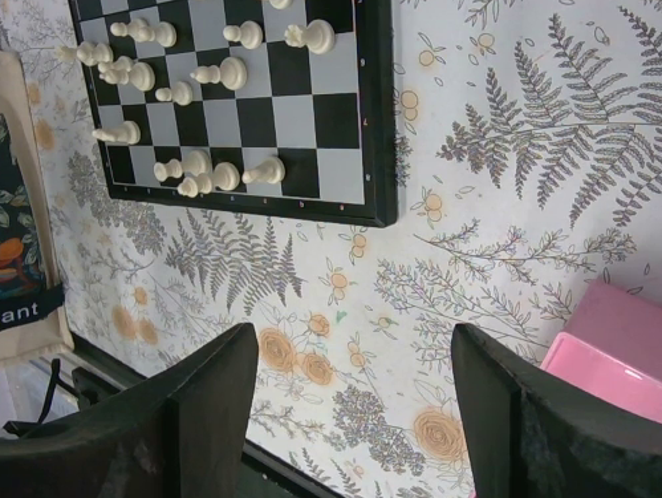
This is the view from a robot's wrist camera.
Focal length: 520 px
Measured from the camera, the point at (x=528, y=29) is twenty-five centimetres away.
In this image, the depth of the point at (x=252, y=132) is roughly thirty-five centimetres.
The z-distance from the camera to the point at (x=151, y=326) is fifty-two centimetres.
